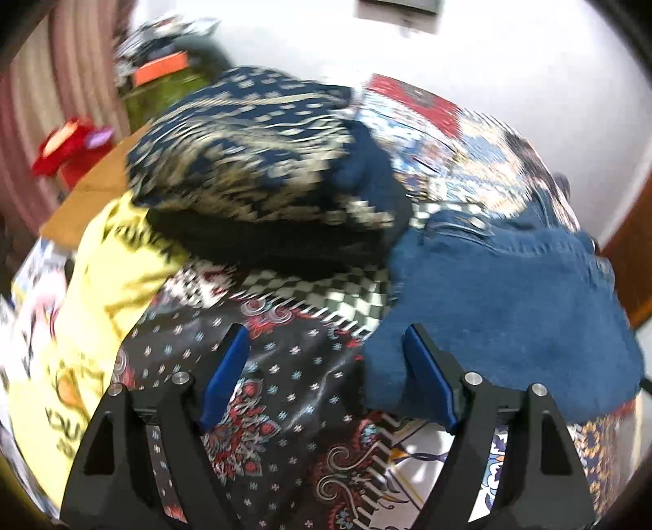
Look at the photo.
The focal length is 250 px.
- Camera-to-point at (316, 308) range? Answer in meters. Roughly is fine. Number only.
= 0.21
- Nearer to camera: the point at (284, 418), or the point at (509, 221)?
= point at (284, 418)
- Quick one: depth of the point at (139, 117)? Answer in meters. Roughly is fine. Number only.
= 0.92
- How much farther into the scene does the point at (187, 327) lie than the point at (305, 434)? Answer in meters. Roughly is fine. Number only.
= 0.03
